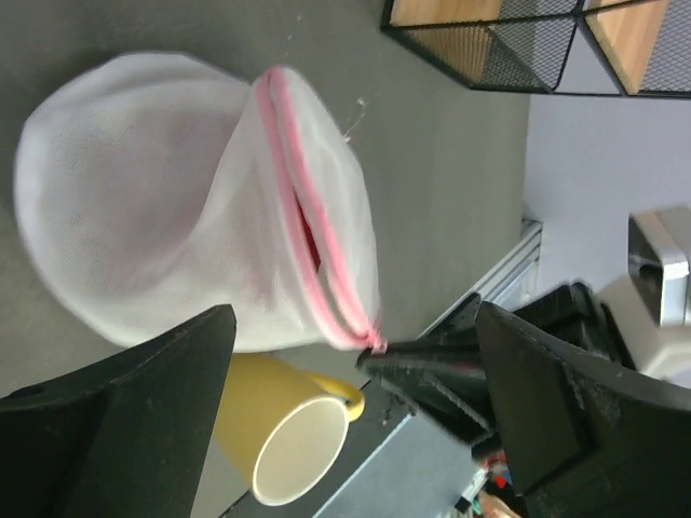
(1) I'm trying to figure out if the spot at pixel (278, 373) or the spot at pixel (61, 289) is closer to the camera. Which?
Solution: the spot at pixel (61, 289)
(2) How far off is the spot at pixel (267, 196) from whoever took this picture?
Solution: 19cm
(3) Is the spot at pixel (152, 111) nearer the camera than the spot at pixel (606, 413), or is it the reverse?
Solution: the spot at pixel (606, 413)
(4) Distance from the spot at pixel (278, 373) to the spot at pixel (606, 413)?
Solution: 26cm
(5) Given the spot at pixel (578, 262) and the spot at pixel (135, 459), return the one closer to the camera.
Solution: the spot at pixel (135, 459)
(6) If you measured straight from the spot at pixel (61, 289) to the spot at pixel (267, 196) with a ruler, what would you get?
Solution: 11cm
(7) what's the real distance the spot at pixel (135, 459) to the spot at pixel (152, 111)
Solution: 18cm
